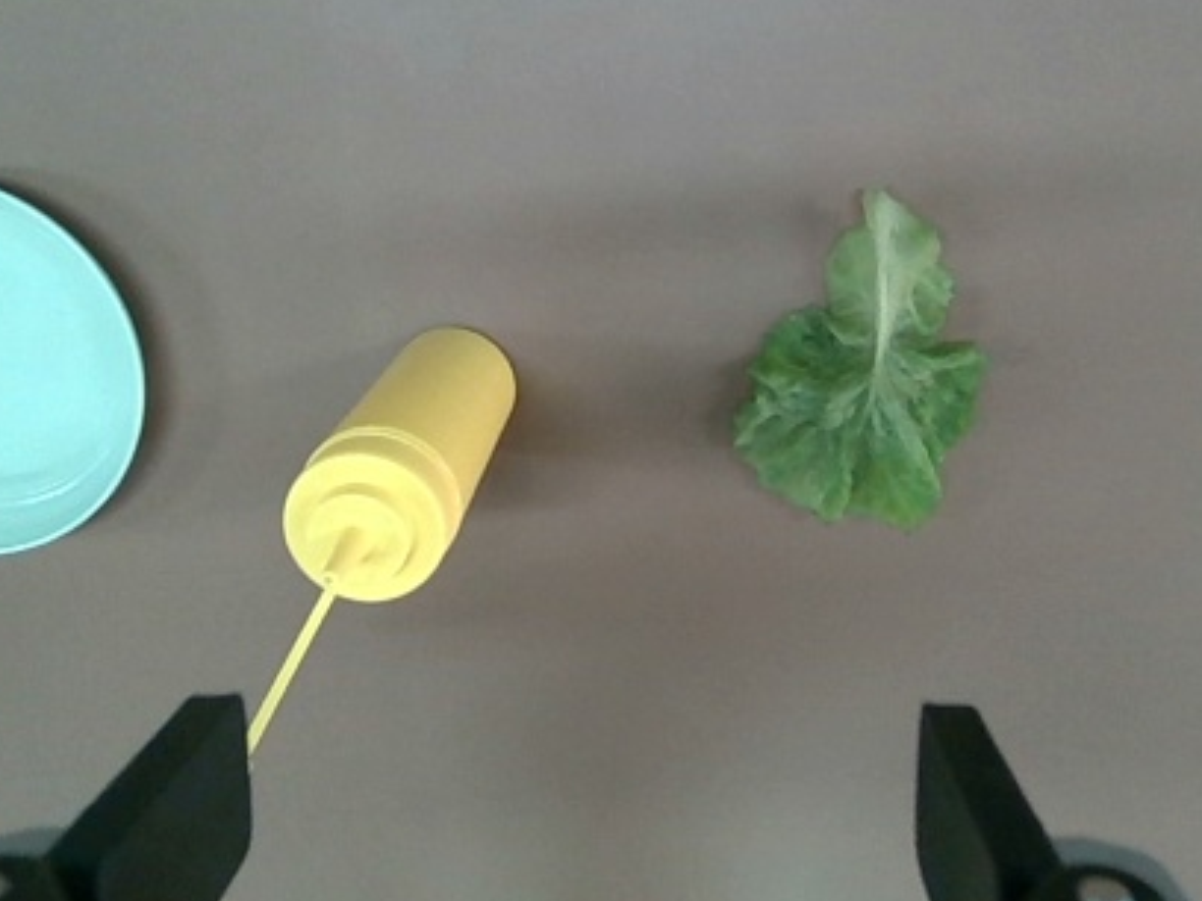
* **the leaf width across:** 10.9 cm.
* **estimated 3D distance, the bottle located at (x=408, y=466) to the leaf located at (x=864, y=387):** 23.6 cm.
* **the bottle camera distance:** 41.5 cm.
